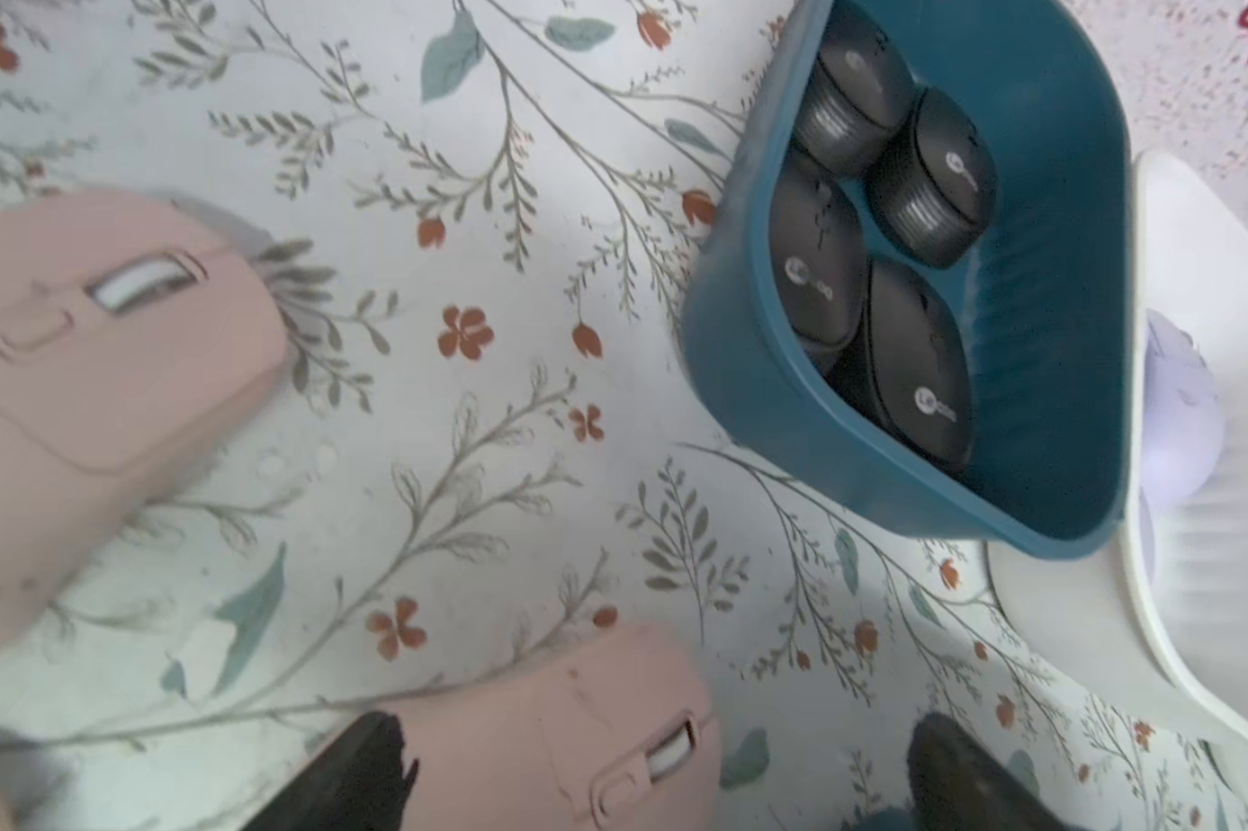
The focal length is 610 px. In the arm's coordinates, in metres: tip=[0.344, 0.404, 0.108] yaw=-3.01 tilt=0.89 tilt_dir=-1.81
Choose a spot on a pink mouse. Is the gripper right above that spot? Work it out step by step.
Pink mouse: at (31, 369)
Where the gripper would land: (554, 713)
Gap right in the picture ≈ -0.108 m
Gap up in the picture ≈ 0.060 m
Picture right, in the arm's axes = (cos(yaw), sin(yaw)) = (cos(-3.01), sin(-3.01)) = (-0.991, -0.131)
Picture up, in the arm's axes = (-sin(yaw), cos(yaw)) = (0.131, -0.991)
Move = gap right · picture right + gap up · picture up = -0.108 · (-0.991, -0.131) + 0.060 · (0.131, -0.991) = (0.115, -0.045) m
Goal = tip + move = (0.344, 0.404) + (0.115, -0.045) = (0.459, 0.359) m
Length of the move = √(0.115² + (-0.045)²) = 0.123 m
Lined up (within 0.02 m)? 0.123 ≥ 0.02, so no
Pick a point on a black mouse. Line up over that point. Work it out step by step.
Black mouse: at (817, 245)
Where the gripper would land: (554, 713)
Gap right in the picture ≈ 0.090 m
Gap up in the picture ≈ 0.147 m
Picture right, in the arm's axes = (cos(yaw), sin(yaw)) = (cos(-3.01), sin(-3.01)) = (-0.991, -0.131)
Picture up, in the arm's axes = (-sin(yaw), cos(yaw)) = (0.131, -0.991)
Move = gap right · picture right + gap up · picture up = 0.090 · (-0.991, -0.131) + 0.147 · (0.131, -0.991) = (-0.070, -0.157) m
Goal = tip + move = (0.344, 0.404) + (-0.070, -0.157) = (0.274, 0.247) m
Length of the move = √((-0.070)² + (-0.157)²) = 0.172 m
Lined up before the move (within 0.02 m)? 0.172 ≥ 0.02, so no
